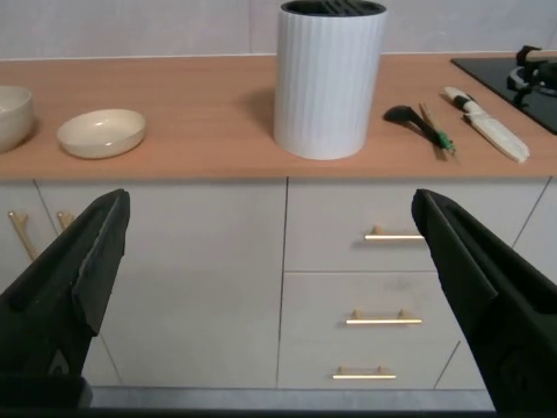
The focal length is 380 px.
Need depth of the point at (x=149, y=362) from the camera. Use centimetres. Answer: Approximately 86.9 cm.
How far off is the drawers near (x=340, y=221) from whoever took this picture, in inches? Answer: I'd estimate 23.7 in.
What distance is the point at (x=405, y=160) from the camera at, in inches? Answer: About 21.5 in from the camera.
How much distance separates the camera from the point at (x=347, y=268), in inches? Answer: That's 26.5 in.
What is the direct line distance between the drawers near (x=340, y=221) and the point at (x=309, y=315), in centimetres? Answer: roughly 23.9 cm
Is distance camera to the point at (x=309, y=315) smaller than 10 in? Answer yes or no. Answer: No.
